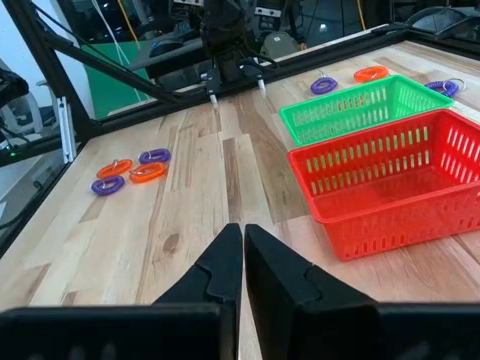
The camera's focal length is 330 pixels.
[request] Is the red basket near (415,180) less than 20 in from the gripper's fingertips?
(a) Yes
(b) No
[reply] a
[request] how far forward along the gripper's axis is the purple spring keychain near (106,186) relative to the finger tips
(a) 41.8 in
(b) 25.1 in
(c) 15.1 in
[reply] c
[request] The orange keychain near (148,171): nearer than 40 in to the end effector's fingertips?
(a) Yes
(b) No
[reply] a
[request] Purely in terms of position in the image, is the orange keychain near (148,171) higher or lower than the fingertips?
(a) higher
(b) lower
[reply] a
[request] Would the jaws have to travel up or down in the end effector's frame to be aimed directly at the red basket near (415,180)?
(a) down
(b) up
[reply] a
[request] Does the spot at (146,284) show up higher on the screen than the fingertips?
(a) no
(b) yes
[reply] a
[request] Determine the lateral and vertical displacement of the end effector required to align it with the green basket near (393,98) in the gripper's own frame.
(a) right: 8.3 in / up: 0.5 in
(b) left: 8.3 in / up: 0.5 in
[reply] a
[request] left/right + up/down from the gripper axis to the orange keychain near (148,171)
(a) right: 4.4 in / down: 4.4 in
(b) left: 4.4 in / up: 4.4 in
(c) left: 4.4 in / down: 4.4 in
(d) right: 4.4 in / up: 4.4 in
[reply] c
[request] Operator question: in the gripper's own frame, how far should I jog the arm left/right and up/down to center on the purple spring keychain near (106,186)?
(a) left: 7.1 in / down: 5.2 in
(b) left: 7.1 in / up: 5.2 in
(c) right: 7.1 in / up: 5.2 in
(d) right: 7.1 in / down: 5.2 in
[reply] a
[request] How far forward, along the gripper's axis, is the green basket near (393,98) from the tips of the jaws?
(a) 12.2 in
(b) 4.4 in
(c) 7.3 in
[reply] a
